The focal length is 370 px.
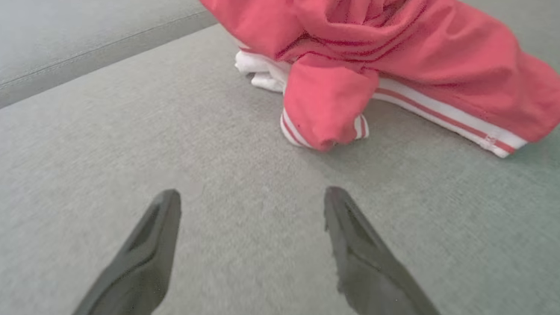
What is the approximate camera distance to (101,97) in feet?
0.98

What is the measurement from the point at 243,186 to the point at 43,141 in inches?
6.46

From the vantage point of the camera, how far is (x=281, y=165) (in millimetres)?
219

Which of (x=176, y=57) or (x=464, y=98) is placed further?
(x=176, y=57)

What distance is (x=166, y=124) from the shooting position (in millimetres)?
257

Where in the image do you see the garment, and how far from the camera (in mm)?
(369, 25), 207 mm

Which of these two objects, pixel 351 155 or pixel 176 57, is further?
pixel 176 57

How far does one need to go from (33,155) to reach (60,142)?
20 millimetres

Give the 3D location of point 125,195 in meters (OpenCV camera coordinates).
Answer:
(-0.091, 0.022, 0.208)

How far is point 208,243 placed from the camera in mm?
182

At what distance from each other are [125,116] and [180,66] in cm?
8.0

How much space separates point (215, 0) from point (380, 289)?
20.2 centimetres

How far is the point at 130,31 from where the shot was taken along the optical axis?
20.85 inches

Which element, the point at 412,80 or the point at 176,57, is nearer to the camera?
the point at 412,80

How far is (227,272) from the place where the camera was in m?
0.17

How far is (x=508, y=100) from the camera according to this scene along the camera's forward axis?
0.20 metres

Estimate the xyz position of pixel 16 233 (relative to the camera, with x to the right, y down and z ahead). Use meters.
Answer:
(-0.148, 0.043, 0.194)

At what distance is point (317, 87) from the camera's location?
0.20 metres
